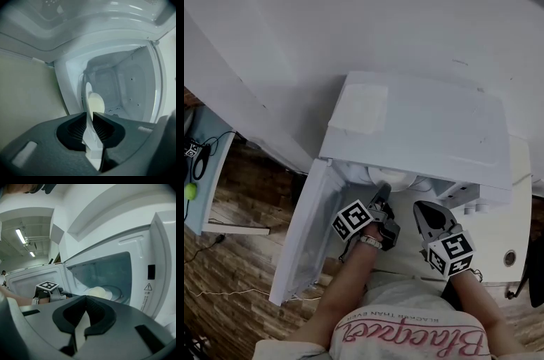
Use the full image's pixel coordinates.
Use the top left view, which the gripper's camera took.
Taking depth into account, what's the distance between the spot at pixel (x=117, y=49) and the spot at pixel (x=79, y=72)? Roughly 11.6 cm in a straight line.
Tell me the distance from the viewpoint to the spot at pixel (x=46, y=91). It's roughly 8.7 cm from the lens.
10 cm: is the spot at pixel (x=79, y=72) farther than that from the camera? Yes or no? Yes.
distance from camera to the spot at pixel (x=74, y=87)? 10.1 cm.
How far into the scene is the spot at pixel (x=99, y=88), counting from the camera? Somewhere near 34.9 cm.
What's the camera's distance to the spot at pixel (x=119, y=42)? Looks like 6.1 cm.
